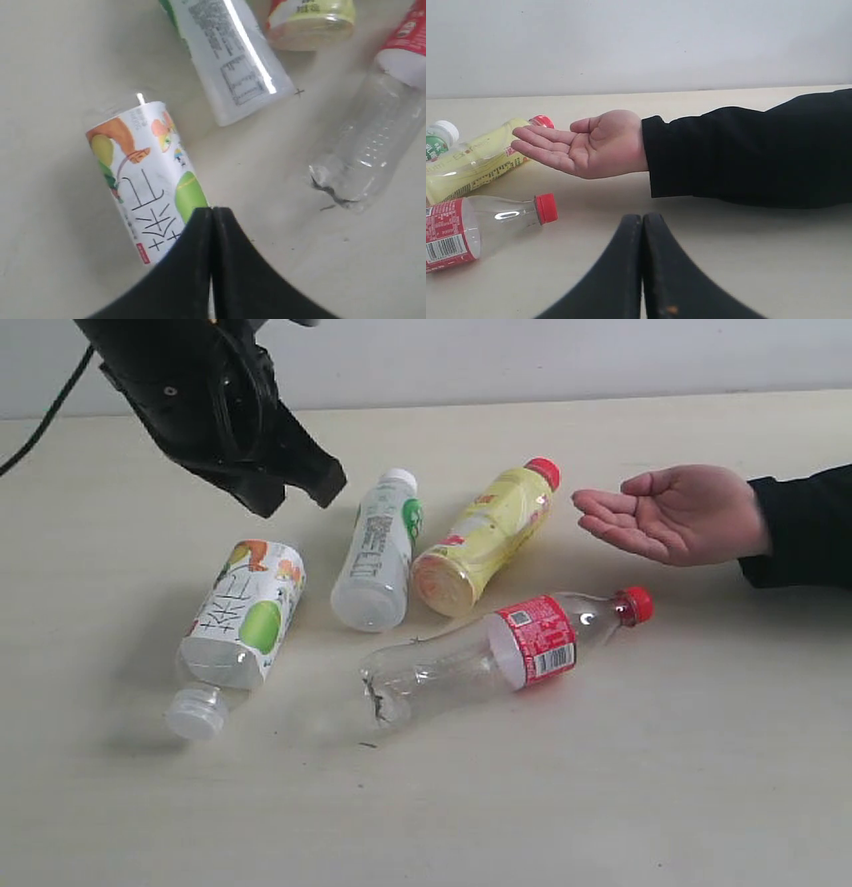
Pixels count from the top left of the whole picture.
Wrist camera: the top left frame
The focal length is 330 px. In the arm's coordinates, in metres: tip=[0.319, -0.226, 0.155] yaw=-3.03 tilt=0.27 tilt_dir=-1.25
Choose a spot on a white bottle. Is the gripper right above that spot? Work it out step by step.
White bottle: pixel (230, 56)
Going straight down, the gripper lands at: (224, 162)
Error right in the picture ≈ 0.004 m
Error up in the picture ≈ 0.083 m
Picture right, in the arm's axes = (cos(yaw), sin(yaw)) = (cos(-3.03), sin(-3.03)) = (-0.994, -0.111)
Picture up, in the arm's axes = (-sin(yaw), cos(yaw)) = (0.111, -0.994)
Move = error right × picture right + error up × picture up = 0.004 × (-0.994, -0.111) + 0.083 × (0.111, -0.994) = (0.005, -0.083) m
Goal = tip + move = (0.319, -0.226) + (0.005, -0.083) = (0.324, -0.309) m
Length of the move = √(0.005² + (-0.083)²) = 0.083 m
Lined up (within 0.02 m)? 0.083 ≥ 0.02, so no
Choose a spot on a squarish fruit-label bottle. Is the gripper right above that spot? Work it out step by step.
Squarish fruit-label bottle: pixel (143, 183)
Going straight down, the gripper lands at: (224, 162)
Error right in the picture ≈ -0.057 m
Error up in the picture ≈ -0.007 m
Picture right, in the arm's axes = (cos(yaw), sin(yaw)) = (cos(-3.03), sin(-3.03)) = (-0.994, -0.111)
Picture up, in the arm's axes = (-sin(yaw), cos(yaw)) = (0.111, -0.994)
Move = error right × picture right + error up × picture up = -0.057 × (-0.994, -0.111) + (-0.007) × (0.111, -0.994) = (0.056, 0.013) m
Goal = tip + move = (0.319, -0.226) + (0.056, 0.013) = (0.375, -0.213) m
Length of the move = √(0.056² + 0.013²) = 0.057 m
Lined up (within 0.02 m)? 0.057 ≥ 0.02, so no
